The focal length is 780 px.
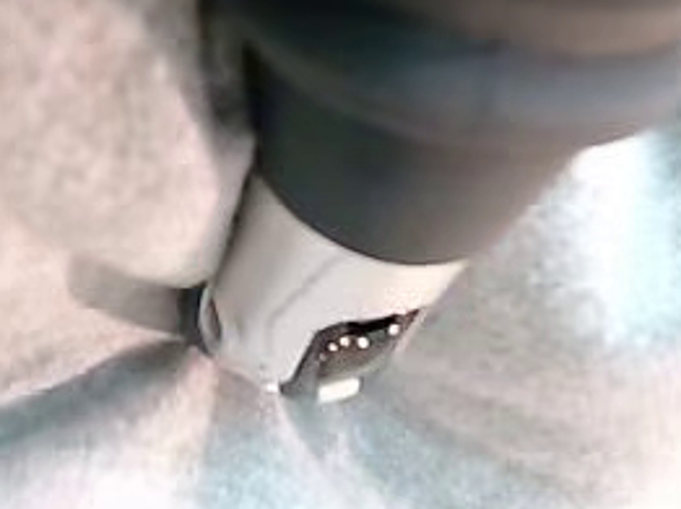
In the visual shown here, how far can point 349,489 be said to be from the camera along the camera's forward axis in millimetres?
115

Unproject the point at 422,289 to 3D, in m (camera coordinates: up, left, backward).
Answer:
(-0.003, -0.007, -0.075)

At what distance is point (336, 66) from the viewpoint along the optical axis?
2.51 inches

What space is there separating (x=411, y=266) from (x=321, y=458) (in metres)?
0.048

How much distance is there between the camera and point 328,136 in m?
0.070

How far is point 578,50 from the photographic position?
0.066 metres

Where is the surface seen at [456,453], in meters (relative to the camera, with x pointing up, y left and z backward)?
(-0.028, -0.016, -0.122)

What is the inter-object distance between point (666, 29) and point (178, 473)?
7.0 centimetres

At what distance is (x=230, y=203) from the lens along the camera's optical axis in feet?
0.239

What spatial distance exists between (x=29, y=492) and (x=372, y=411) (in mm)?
53

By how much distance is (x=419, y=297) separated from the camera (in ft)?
0.250

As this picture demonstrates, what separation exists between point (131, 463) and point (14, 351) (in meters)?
0.024

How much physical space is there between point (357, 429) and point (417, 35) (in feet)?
0.224

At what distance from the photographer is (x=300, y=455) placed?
4.35 inches

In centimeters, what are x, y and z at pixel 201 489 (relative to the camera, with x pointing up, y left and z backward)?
(-2.9, 1.8, -9.9)

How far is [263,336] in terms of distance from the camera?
8.1cm

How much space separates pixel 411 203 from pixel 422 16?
0.058 feet

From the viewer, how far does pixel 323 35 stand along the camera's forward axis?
0.063 m
